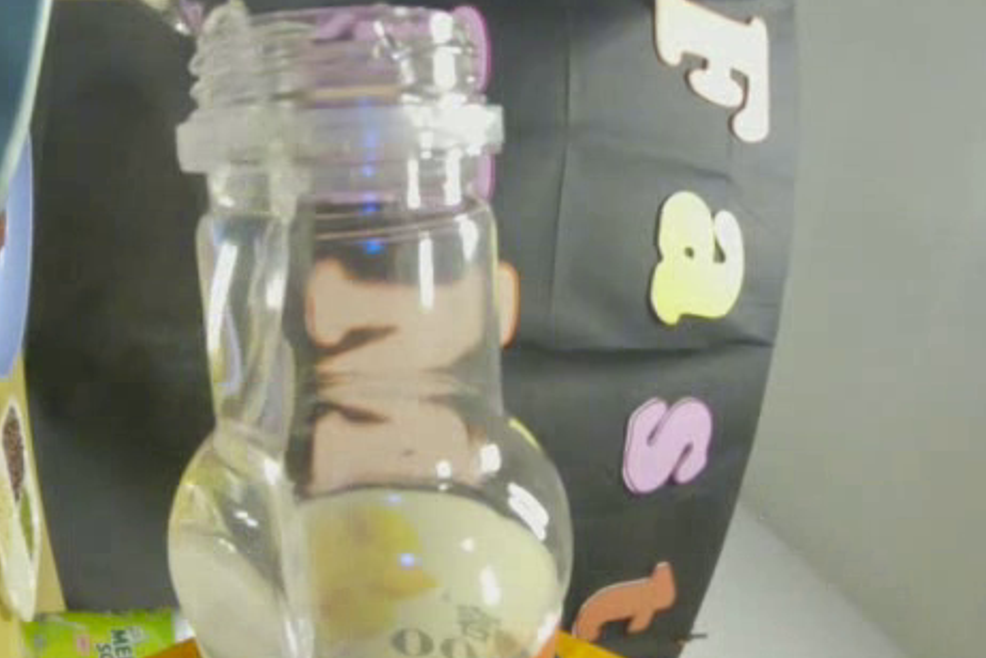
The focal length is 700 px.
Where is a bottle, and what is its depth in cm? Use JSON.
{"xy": [370, 541], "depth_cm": 8.6}
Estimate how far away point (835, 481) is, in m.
1.343
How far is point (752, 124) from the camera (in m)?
1.194
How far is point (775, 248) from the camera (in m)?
1.290
